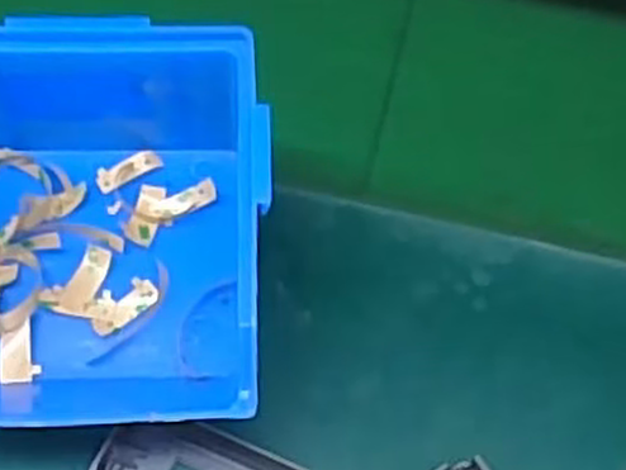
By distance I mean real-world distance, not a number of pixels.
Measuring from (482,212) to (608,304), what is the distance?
0.064 metres

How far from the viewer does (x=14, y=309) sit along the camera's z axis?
1.110ft

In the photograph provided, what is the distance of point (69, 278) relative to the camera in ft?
1.148

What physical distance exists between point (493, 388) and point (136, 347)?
0.416ft

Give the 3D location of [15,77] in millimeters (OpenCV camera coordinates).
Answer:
(-104, -55, 344)

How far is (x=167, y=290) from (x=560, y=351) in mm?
143

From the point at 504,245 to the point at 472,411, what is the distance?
0.070m

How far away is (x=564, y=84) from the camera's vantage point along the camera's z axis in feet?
1.437

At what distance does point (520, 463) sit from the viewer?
327 millimetres

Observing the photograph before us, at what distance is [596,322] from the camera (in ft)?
1.169

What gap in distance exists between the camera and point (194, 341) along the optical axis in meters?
0.340

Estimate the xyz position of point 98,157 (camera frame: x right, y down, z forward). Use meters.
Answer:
(-0.083, -0.030, 0.379)

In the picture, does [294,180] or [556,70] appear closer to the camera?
[294,180]

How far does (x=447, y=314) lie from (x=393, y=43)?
0.147 meters

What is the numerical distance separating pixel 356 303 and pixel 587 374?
0.086 metres

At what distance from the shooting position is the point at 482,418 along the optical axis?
13.26 inches

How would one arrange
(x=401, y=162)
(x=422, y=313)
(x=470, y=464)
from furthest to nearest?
(x=401, y=162) → (x=422, y=313) → (x=470, y=464)

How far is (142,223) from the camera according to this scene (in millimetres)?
364

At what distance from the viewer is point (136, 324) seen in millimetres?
344

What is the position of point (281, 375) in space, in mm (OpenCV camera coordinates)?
(-11, 50, 342)

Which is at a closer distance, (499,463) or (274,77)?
(499,463)

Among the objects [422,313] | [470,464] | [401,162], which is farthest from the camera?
[401,162]

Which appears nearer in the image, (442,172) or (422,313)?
(422,313)
